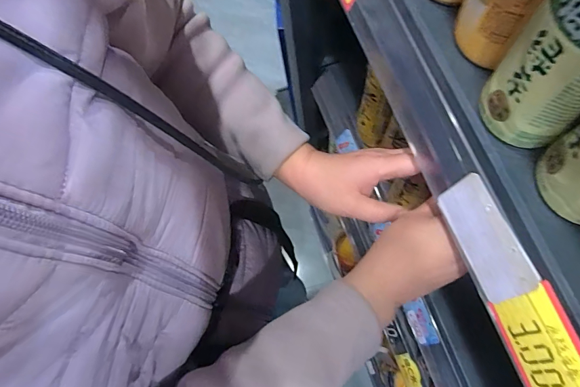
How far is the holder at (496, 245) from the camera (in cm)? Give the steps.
Edge pixels: (452, 185), (518, 296)
True span ≈ 8.9 cm
Span in pixels = √((518 - 452)² + (296 - 185)²) = 129 px
Focal length ≈ 380 px
Distance from the camera = focal length × true span / span in pixels = 380 × 8.9 / 129 = 26.2 cm
